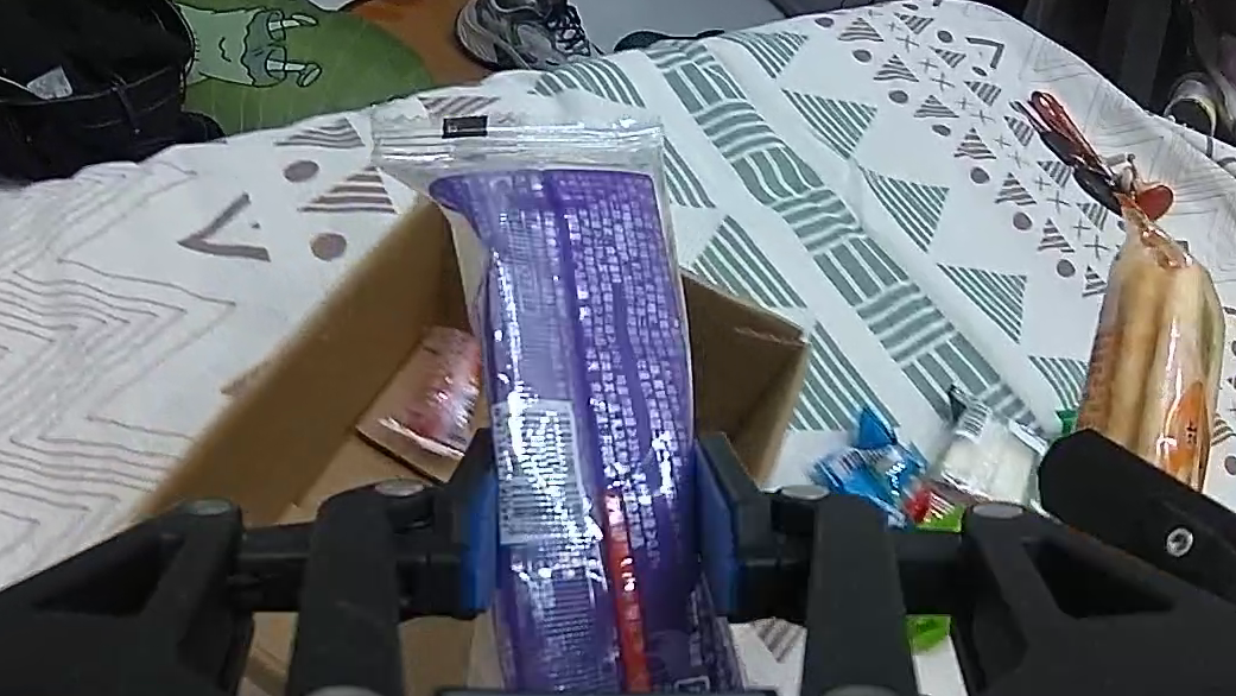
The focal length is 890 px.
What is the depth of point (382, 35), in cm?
125.7
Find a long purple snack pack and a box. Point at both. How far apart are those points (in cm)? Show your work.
Long purple snack pack: pixel (602, 603), depth ≈ 12.2 cm
Box: pixel (286, 448), depth ≈ 28.9 cm
Difference across the image ≈ 11.2 cm
Depth difference = 28.9 - 12.2 = 16.7 cm
Total distance = √(difference across the image² + depth difference²) = √(11.2² + 16.7²) = 20.1 cm
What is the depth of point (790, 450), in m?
0.408
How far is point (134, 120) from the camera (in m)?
0.841
